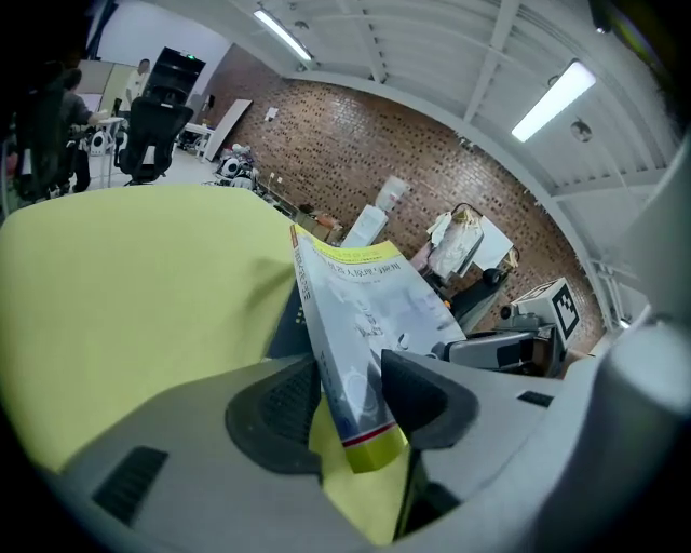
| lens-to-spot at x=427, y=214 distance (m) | 2.06 |
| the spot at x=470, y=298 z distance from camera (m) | 1.36 |
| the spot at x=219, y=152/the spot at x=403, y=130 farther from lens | spot at x=219, y=152 |
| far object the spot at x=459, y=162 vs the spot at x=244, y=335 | spot at x=459, y=162 |
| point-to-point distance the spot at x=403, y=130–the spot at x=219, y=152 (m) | 4.06 |
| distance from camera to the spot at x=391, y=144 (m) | 1.96 |
